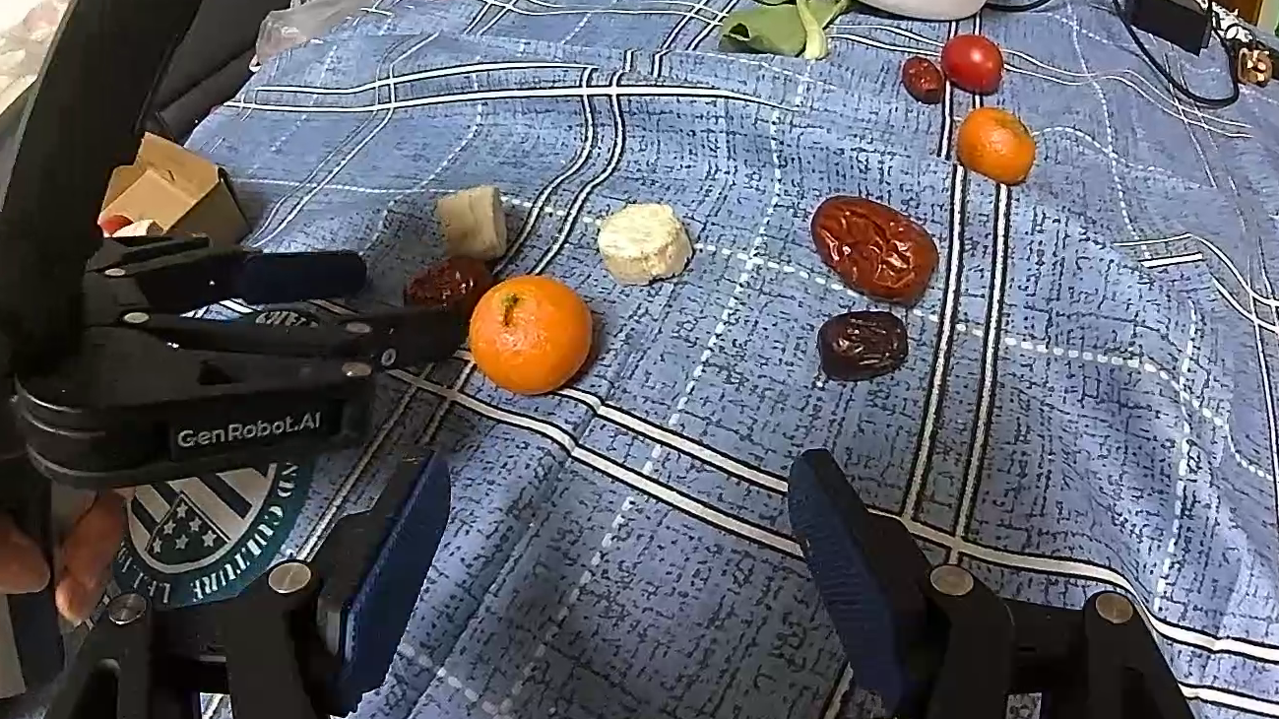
Hauling the large orange at pixel (529, 334) over to the tomato at pixel (972, 63), which side of the large orange at pixel (529, 334) is the trailing side, right or left?
(A) right (B) left
(B) left

Which direction of camera yaw, right or left, would take the wrinkled date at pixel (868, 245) farther from the middle of the image?
(A) left (B) right
(A) left

Which way would a fan aimed from the large orange at pixel (529, 334) at the wrinkled date push the air, right or left as seen by the camera?
(A) right (B) left
(A) right

Suppose both were swapped for identical balls at the same spots. Which ball would appear larger, the tomato at pixel (972, 63) or the large orange at pixel (529, 334)?
(A) the tomato (B) the large orange
(B) the large orange

If this photo were flipped left-to-right, on which side would the tomato at pixel (972, 63) appear, left or right?
(A) right (B) left
(B) left

